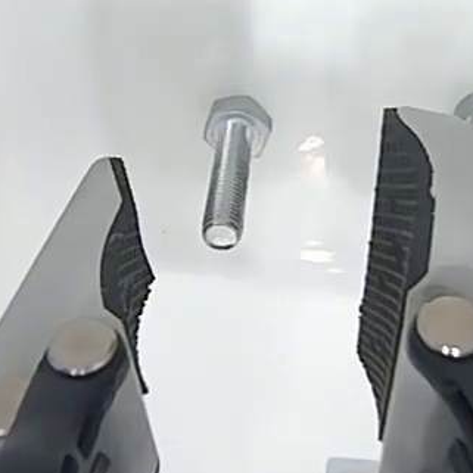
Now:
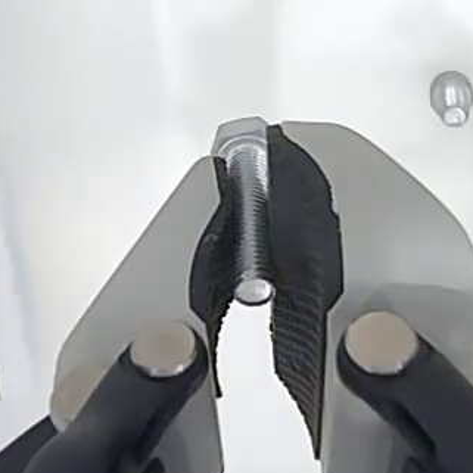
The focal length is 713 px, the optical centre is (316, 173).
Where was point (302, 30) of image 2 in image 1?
[284, 36]
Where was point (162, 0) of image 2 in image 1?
out of view
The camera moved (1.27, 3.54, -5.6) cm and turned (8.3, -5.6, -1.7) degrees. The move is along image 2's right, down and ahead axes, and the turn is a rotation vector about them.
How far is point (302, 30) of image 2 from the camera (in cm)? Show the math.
Match in image 1: (284, 36)
Lens distortion: small
Without the rotation = (284, 36) rotated by (-8.3, 5.6, 1.7) degrees = (356, 141)
Shift in y = 141 - 30 = 111 px
Pixels from centre = 141 - 173 = -32 px
Depth = (focal length × move down - pixels from centre × move ahead) / shift = (713 × 3.54 - (-32) × (-5.6)) / 111 = (2524.02 - 179.2) / 111 = 2344.82 / 111 = 21.1 cm
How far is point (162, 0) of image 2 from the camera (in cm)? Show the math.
Match in image 1: out of view, so can't triangulate
Depth by eye ≈ 21.2 cm
